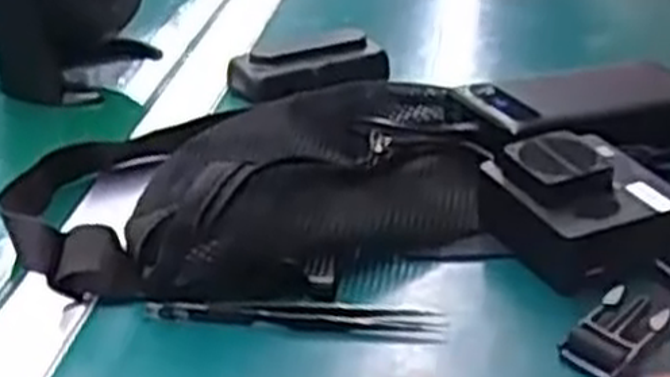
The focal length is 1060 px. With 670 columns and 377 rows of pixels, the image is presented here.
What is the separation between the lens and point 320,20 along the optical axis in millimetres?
838

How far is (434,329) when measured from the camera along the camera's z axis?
0.47 meters

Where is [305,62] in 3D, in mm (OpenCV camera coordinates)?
(-19, -82, 691)

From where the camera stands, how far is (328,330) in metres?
0.47

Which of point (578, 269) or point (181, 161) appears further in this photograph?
point (181, 161)

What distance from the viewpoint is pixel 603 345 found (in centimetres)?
43.3

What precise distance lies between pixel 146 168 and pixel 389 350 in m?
0.23

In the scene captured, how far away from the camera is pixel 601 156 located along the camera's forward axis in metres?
0.51

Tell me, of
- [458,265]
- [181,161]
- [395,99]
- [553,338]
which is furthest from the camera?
[395,99]

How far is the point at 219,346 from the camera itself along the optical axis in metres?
0.46

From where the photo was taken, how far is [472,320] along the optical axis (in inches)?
18.60

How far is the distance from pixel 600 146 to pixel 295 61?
0.763ft

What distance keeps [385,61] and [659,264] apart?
11.20 inches

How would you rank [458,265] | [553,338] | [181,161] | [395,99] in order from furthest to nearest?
[395,99], [181,161], [458,265], [553,338]

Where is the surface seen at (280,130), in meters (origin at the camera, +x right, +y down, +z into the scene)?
(-0.030, -0.032, 0.585)

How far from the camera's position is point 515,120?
0.56 meters

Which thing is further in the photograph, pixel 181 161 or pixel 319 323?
pixel 181 161

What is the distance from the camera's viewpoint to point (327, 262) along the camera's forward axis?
497mm

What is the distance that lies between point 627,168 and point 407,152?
0.415 ft

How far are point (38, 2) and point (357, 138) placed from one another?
243 mm

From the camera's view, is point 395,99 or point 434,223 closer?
point 434,223

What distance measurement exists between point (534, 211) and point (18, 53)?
1.267ft

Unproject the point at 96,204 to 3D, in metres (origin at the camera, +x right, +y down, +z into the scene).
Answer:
(-0.136, 0.009, 0.605)
